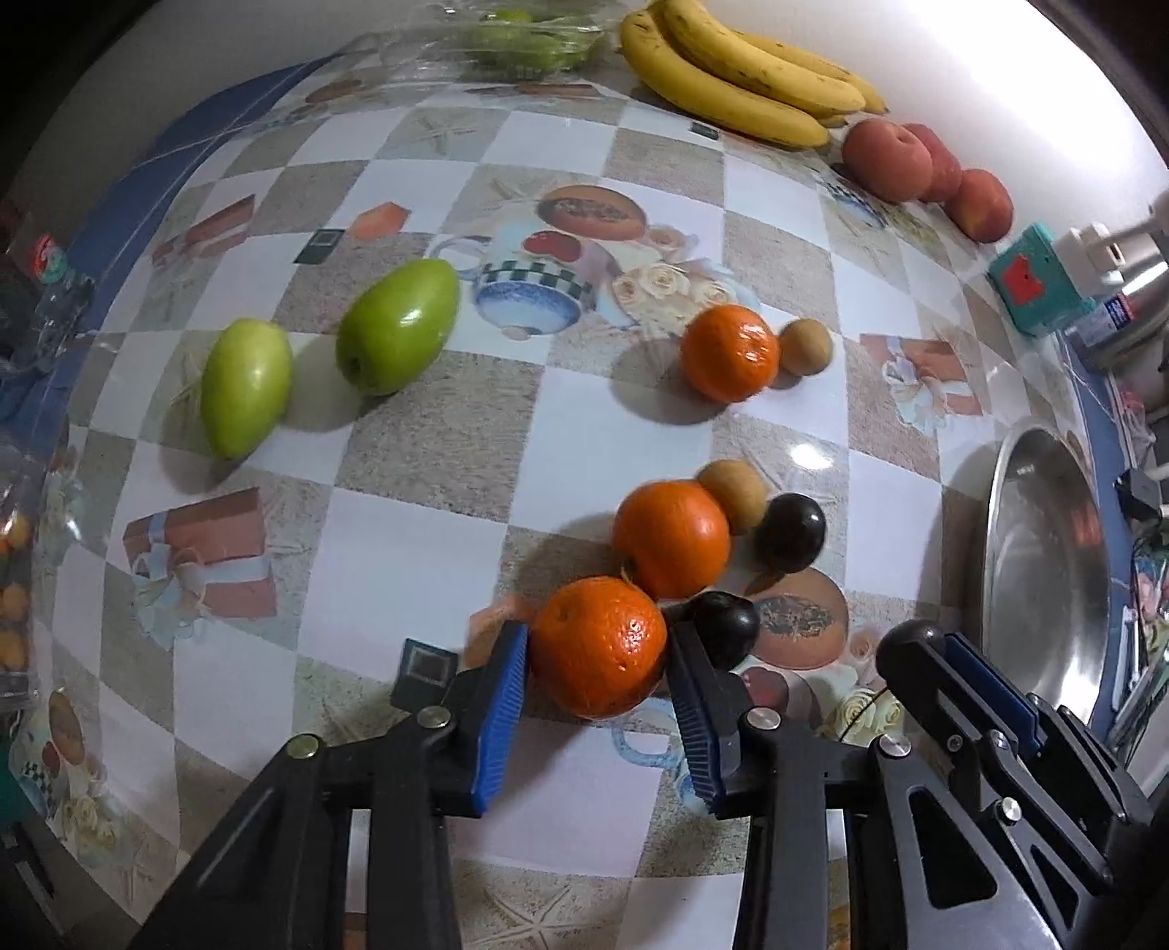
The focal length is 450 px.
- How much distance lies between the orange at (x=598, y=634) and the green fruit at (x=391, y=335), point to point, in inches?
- Approximately 4.3 inches
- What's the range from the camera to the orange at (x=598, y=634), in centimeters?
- Approximately 10.8 centimeters
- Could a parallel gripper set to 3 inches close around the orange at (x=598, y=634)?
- Yes
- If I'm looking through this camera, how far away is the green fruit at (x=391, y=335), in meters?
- Approximately 0.123 meters
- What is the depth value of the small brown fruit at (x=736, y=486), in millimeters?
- Approximately 137 millimeters
